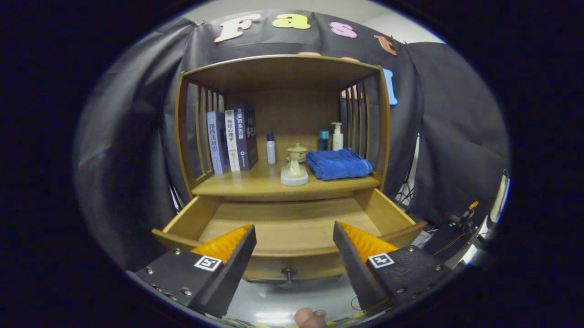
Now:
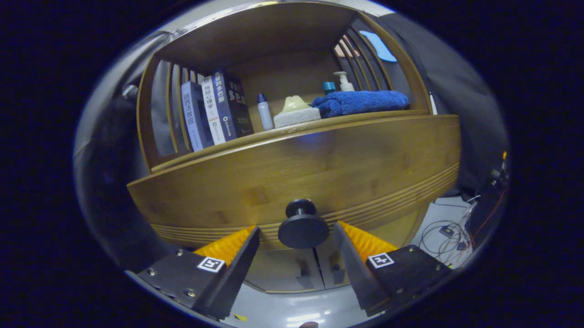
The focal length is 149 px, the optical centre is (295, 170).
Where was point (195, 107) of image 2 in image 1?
[218, 136]
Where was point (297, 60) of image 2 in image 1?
[306, 100]
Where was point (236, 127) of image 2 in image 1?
[249, 160]
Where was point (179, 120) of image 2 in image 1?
[205, 143]
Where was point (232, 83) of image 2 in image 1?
[249, 118]
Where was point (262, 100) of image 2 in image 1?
[270, 139]
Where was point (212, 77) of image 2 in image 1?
[235, 112]
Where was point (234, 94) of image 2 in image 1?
[250, 130]
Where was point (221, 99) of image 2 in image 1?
[240, 136]
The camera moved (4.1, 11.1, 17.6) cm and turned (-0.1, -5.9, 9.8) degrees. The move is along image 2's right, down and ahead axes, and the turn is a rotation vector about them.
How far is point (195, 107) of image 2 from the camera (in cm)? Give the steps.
Same point in image 1: (218, 136)
Lens distortion: too large to triangulate
Depth by eye ~ 30.5 cm
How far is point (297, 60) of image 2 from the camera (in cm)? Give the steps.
Same point in image 1: (306, 100)
Lens distortion: too large to triangulate
Depth by eye ~ 42.4 cm
